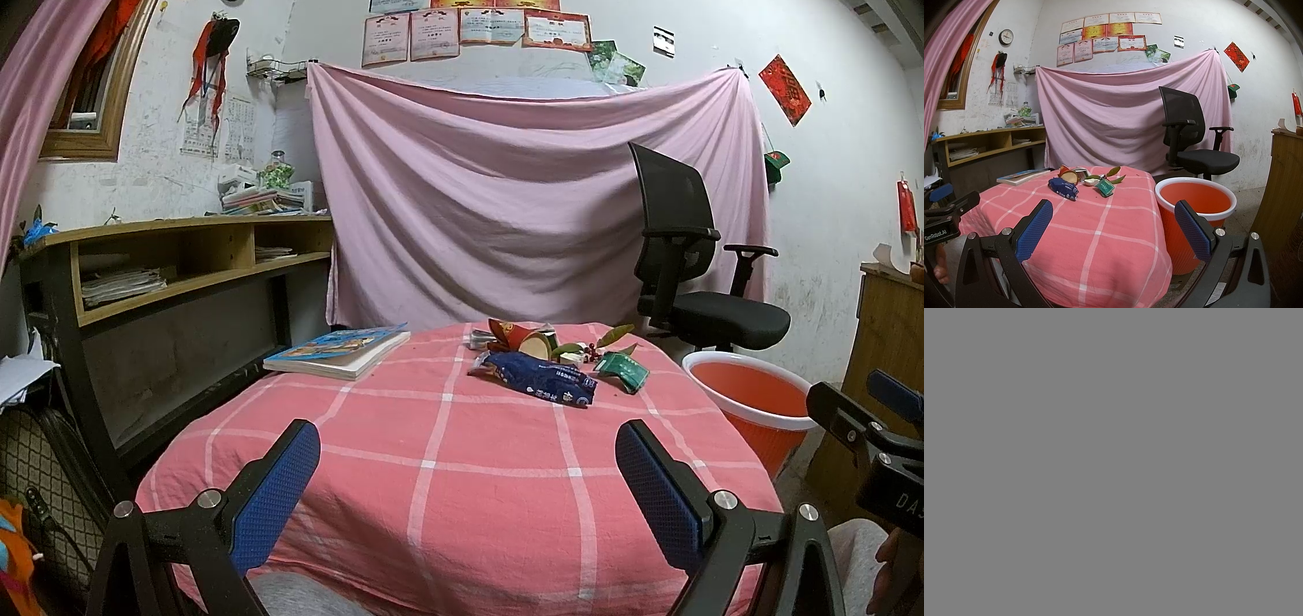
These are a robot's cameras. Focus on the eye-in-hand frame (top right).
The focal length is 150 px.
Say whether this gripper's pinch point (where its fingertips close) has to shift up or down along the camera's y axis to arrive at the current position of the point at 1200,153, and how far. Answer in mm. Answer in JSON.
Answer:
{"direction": "up", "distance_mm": 66}

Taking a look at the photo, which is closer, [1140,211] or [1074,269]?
[1074,269]

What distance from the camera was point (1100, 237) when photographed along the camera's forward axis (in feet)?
0.670

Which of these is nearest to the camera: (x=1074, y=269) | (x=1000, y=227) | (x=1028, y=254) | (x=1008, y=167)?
(x=1028, y=254)

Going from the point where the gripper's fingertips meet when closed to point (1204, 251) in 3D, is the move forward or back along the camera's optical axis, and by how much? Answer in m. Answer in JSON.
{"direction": "back", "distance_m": 0.074}

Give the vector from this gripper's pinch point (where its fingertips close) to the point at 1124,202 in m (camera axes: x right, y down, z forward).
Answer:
(0.027, 0.065, 0.191)

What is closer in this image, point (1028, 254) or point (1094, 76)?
point (1028, 254)

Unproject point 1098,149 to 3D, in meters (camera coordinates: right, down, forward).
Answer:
(-0.119, -0.076, 1.243)

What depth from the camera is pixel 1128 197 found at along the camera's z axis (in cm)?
34.6

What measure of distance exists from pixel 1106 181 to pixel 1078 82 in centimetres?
112.9

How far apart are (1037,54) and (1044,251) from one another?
1.879m

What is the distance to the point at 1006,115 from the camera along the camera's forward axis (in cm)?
106.8

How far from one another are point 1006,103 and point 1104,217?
4.737 ft

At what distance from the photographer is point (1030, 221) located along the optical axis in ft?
0.242

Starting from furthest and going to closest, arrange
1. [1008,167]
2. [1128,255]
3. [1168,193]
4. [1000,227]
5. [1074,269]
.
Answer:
[1008,167] > [1168,193] > [1000,227] > [1128,255] > [1074,269]

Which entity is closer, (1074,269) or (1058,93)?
(1074,269)

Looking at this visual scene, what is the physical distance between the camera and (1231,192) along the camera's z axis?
34.5cm

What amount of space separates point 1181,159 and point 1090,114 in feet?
2.660

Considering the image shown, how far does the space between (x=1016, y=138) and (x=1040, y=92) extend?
500mm

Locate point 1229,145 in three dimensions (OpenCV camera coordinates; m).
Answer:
(1.058, -0.112, 0.994)

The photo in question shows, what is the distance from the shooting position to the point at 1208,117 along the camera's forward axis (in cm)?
105.5

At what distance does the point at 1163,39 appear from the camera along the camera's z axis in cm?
100.9

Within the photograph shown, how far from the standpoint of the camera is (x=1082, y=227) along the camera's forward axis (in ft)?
0.748

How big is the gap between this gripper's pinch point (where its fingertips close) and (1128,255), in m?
0.112

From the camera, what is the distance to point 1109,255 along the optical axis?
0.553 feet

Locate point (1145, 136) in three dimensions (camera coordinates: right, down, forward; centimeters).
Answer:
(27.9, -18.1, 118.8)

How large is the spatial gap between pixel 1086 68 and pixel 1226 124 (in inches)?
56.05
